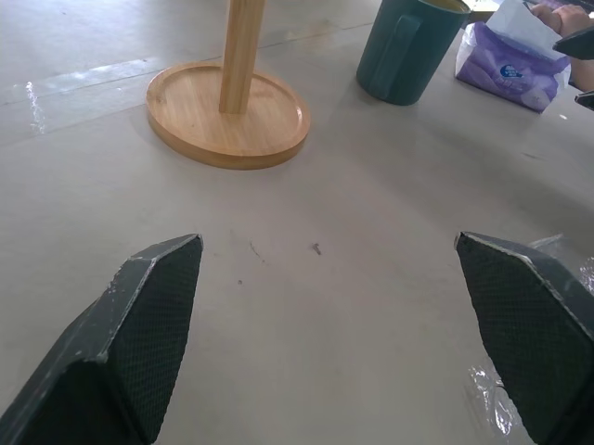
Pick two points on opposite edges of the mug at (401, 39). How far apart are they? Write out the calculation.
True size ≈ 6.7 cm
Opposite edges: (374, 23), (440, 62)
Apparent size = √((440 − 374)² + (62 − 23)²) = 77 px
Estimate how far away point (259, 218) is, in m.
0.21
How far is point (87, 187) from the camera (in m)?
0.19
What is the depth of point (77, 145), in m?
0.21
